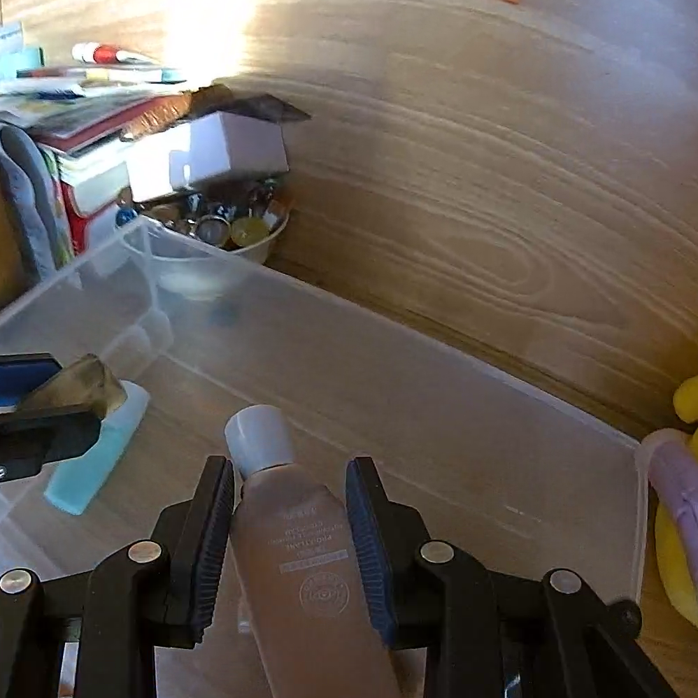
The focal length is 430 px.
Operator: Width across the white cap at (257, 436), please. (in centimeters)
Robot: Somewhere near 1.8 centimeters.
